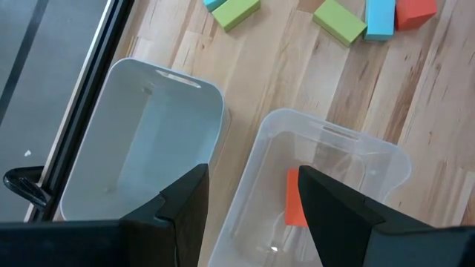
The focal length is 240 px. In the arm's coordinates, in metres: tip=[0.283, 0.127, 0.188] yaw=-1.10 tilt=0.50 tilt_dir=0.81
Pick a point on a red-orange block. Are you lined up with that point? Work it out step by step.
Red-orange block: pixel (295, 219)
Where the gripper would land: (275, 168)
Error right in the picture ≈ 0.022 m
Error up in the picture ≈ -0.055 m
Picture right, in the arm's axes = (cos(yaw), sin(yaw)) = (cos(-1.10), sin(-1.10)) = (0.454, -0.891)
Picture up, in the arm's axes = (-sin(yaw), cos(yaw)) = (0.891, 0.454)
Move = error right × picture right + error up × picture up = 0.022 × (0.454, -0.891) + (-0.055) × (0.891, 0.454) = (-0.039, -0.045) m
Goal = tip + move = (0.283, 0.127) + (-0.039, -0.045) = (0.244, 0.082) m
Distance to move = √((-0.039)² + (-0.045)²) = 0.060 m
Lined up (within 0.02 m)? 0.060 ≥ 0.02, so no
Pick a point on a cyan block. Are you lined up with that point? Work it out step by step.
Cyan block: pixel (384, 14)
Where the gripper would land: (275, 168)
Error right in the picture ≈ 0.136 m
Error up in the picture ≈ 0.186 m
Picture right, in the arm's axes = (cos(yaw), sin(yaw)) = (cos(-1.10), sin(-1.10)) = (0.454, -0.891)
Picture up, in the arm's axes = (-sin(yaw), cos(yaw)) = (0.891, 0.454)
Move = error right × picture right + error up × picture up = 0.136 × (0.454, -0.891) + 0.186 × (0.891, 0.454) = (0.227, -0.037) m
Goal = tip + move = (0.283, 0.127) + (0.227, -0.037) = (0.510, 0.090) m
Distance to move = √(0.227² + (-0.037)²) = 0.230 m
Lined up (within 0.02 m)? 0.230 ≥ 0.02, so no
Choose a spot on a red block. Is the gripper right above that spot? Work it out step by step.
Red block: pixel (414, 10)
Where the gripper would land: (275, 168)
Error right in the picture ≈ 0.162 m
Error up in the picture ≈ 0.179 m
Picture right, in the arm's axes = (cos(yaw), sin(yaw)) = (cos(-1.10), sin(-1.10)) = (0.454, -0.891)
Picture up, in the arm's axes = (-sin(yaw), cos(yaw)) = (0.891, 0.454)
Move = error right × picture right + error up × picture up = 0.162 × (0.454, -0.891) + 0.179 × (0.891, 0.454) = (0.233, -0.063) m
Goal = tip + move = (0.283, 0.127) + (0.233, -0.063) = (0.516, 0.064) m
Distance to move = √(0.233² + (-0.063)²) = 0.241 m
Lined up (within 0.02 m)? 0.241 ≥ 0.02, so no
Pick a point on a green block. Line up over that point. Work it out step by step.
Green block: pixel (335, 18)
Where the gripper would land: (275, 168)
Error right in the picture ≈ 0.079 m
Error up in the picture ≈ 0.186 m
Picture right, in the arm's axes = (cos(yaw), sin(yaw)) = (cos(-1.10), sin(-1.10)) = (0.454, -0.891)
Picture up, in the arm's axes = (-sin(yaw), cos(yaw)) = (0.891, 0.454)
Move = error right × picture right + error up × picture up = 0.079 × (0.454, -0.891) + 0.186 × (0.891, 0.454) = (0.202, 0.014) m
Goal = tip + move = (0.283, 0.127) + (0.202, 0.014) = (0.485, 0.141) m
Distance to move = √(0.202² + 0.014²) = 0.202 m
Lined up to begin with (within 0.02 m)? 0.202 ≥ 0.02, so no
